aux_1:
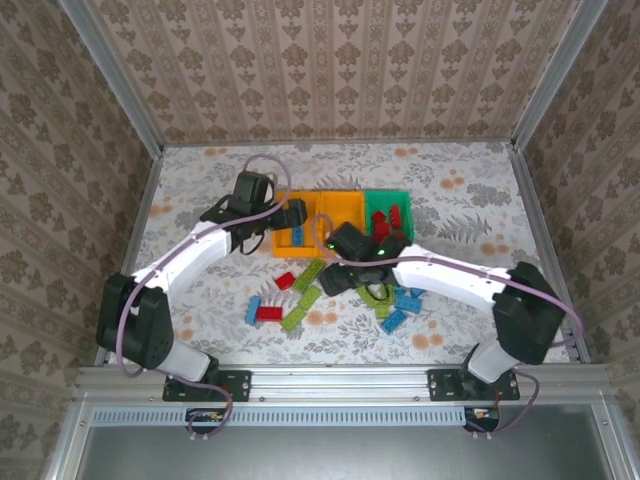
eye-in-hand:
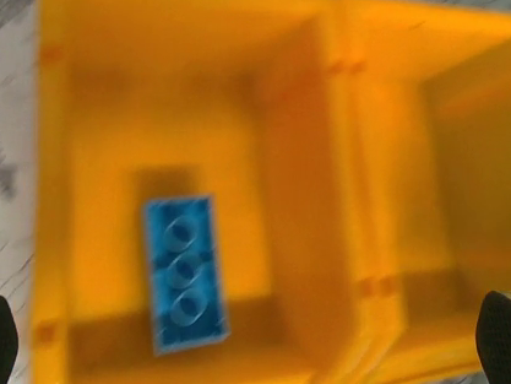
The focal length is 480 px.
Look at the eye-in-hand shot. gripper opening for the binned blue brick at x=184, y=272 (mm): 30
